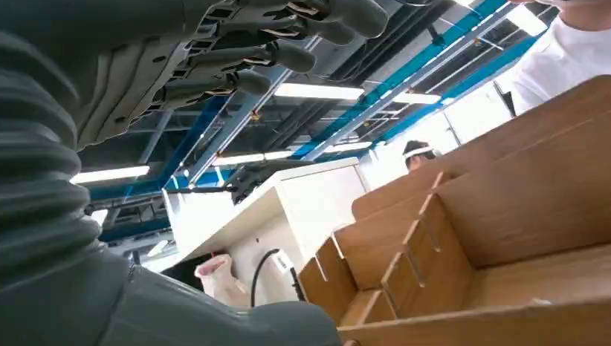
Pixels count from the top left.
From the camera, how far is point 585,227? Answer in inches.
5.7 in from the camera.

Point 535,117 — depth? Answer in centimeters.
Close to 16.8 cm.

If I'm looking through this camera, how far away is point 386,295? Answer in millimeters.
Approximately 140 mm.

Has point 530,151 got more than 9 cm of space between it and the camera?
yes

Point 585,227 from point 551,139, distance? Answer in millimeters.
roughly 44 mm

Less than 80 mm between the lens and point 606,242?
no

